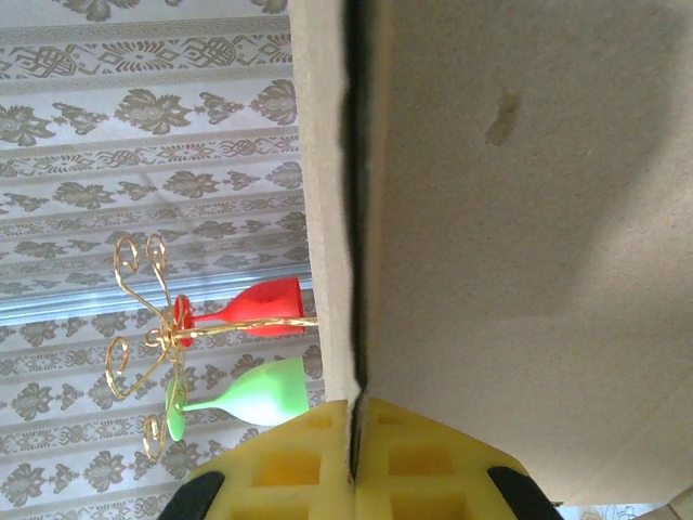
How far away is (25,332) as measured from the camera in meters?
0.836

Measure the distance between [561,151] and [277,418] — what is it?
491 millimetres

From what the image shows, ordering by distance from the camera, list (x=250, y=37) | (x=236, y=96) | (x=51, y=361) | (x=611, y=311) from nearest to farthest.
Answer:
(x=611, y=311) < (x=250, y=37) < (x=236, y=96) < (x=51, y=361)

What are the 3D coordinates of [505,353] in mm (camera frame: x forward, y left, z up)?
(148, -55, -33)

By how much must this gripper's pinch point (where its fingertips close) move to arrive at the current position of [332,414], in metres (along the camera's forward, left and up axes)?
(-0.011, 0.004, 0.006)

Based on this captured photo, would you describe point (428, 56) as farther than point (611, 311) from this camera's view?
No

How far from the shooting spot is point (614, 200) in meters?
0.116

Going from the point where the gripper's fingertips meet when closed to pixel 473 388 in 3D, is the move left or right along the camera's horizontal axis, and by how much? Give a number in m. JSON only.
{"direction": "right", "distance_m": 0.045}

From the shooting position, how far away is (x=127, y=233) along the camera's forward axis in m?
0.653

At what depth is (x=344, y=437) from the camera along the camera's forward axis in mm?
73

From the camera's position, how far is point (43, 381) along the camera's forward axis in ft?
2.644

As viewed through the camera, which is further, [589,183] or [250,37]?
[250,37]

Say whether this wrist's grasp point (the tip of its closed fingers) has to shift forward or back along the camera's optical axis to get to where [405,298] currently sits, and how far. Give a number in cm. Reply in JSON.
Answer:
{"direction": "forward", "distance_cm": 3.7}

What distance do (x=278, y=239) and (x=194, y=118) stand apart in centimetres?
34.4

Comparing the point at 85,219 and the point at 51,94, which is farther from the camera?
the point at 85,219

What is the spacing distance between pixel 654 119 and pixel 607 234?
0.033 m

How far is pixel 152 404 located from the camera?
2.635 ft

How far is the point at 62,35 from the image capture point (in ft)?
1.091

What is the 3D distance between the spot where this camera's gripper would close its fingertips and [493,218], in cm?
6.5

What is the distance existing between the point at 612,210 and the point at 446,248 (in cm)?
4.7

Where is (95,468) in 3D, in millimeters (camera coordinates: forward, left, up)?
(758, 461, -379)

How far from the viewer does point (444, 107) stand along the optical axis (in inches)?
3.91

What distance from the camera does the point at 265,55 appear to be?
38.1 cm

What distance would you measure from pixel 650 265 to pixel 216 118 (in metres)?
0.424

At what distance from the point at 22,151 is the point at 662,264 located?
0.562 m

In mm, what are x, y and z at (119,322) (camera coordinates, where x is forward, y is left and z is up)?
(856, 469, -128)

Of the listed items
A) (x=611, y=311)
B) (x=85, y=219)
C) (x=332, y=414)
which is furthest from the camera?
(x=85, y=219)
